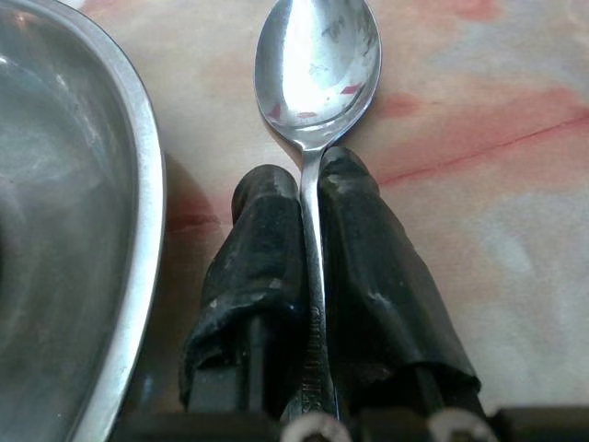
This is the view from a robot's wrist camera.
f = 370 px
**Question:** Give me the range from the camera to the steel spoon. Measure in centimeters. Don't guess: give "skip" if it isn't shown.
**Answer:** About 11.8 cm

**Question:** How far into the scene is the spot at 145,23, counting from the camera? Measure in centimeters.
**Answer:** About 15.2 cm

